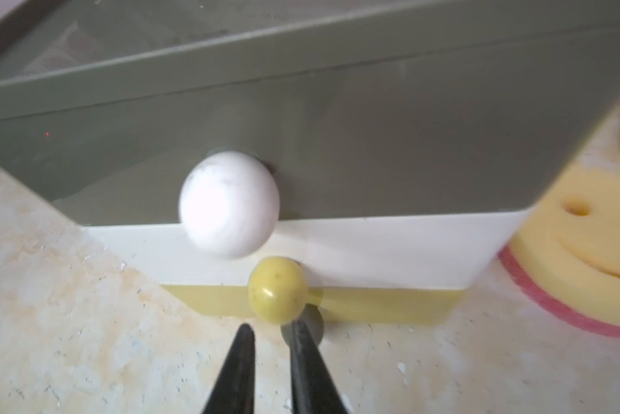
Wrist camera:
<question>In the camera image, if the gripper moves a little to the left, is it moving away from or toward the smiley-face sponge? Return JSON.</question>
<answer>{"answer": "away from"}</answer>
<question>If this photo were rotated 180 degrees, which side would the smiley-face sponge be on, right or left? Return JSON.</question>
<answer>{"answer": "left"}</answer>
